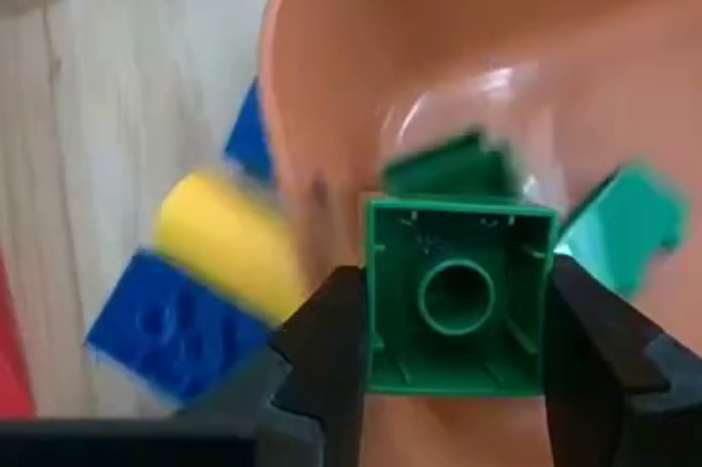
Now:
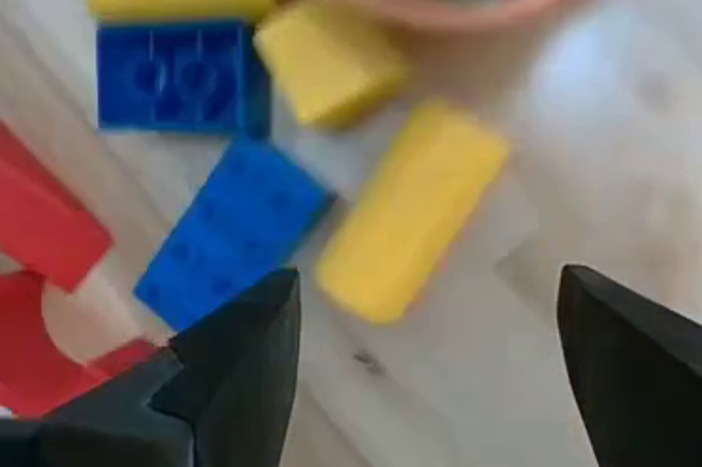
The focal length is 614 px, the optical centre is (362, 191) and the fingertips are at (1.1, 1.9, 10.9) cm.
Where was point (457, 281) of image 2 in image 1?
out of view
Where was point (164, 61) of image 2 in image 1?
[178, 319]
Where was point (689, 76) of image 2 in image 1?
out of view
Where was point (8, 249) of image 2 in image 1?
out of view
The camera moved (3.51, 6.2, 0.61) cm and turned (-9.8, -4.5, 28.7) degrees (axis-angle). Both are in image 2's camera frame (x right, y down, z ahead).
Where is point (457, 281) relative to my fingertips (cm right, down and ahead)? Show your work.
Same point in image 1: out of view, so can't triangulate
Depth by eye ≈ 18.6 cm
Right of the camera = (x - centre x) × depth / focal length = (457 - 362) × 18.6 / 614 = 2.9 cm
Down from the camera = (y - centre y) × depth / focal length = (281 - 191) × 18.6 / 614 = 2.7 cm
Offset = (right, down, depth) - fingertips = (2.9, 2.7, 18.6) - (1.1, 1.9, 10.9) = (1.8, 0.8, 7.7) cm
Between the fingers? no
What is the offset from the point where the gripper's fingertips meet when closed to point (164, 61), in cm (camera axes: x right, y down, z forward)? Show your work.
Same point in image 1: (178, 319)
Lens distortion: small
With the camera's turn undone = (178, 319) rotated by (9.8, 4.5, -28.7) degrees = (287, 272)
Disparity in y = 272 - 61 = 211 px
Pixels from centre = 272 - 191 = 81 px
Depth = (focal length × move down - pixels from centre × move ahead) / disparity = (614 × 6.2 - 81 × 0.61) / 211 = (3806.8 - 49.41) / 211 = 3757.39 / 211 = 17.8 cm
Right of the camera = (x - centre x) × depth / focal length = (164 - 362) × 17.8 / 614 = -5.7 cm
Down from the camera = (y - centre y) × depth / focal length = (61 - 191) × 17.8 / 614 = -3.8 cm
Offset = (right, down, depth) - fingertips = (-5.7, -3.8, 17.8) - (1.1, 1.9, 10.9) = (-6.8, -5.7, 6.9) cm
Between the fingers? no
